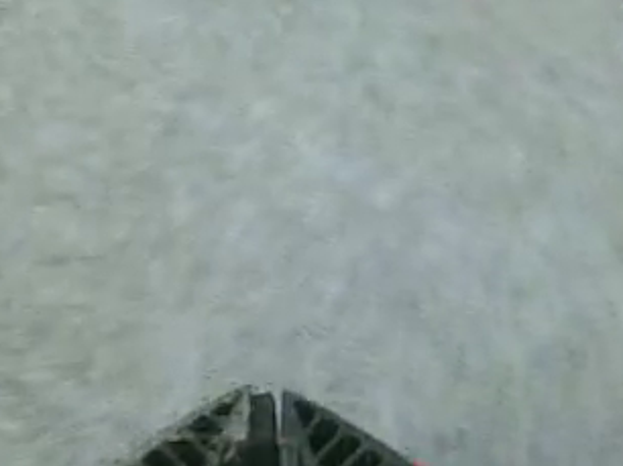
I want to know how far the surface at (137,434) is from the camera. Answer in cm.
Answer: The depth is 28.2 cm.
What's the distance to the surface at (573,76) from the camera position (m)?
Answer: Roughly 0.363 m.
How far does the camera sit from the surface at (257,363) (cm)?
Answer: Roughly 29.8 cm from the viewpoint.
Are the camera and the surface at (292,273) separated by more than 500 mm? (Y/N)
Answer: N.
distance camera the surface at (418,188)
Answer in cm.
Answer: It's 33.2 cm away.
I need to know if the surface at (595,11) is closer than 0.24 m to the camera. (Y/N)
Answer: N.
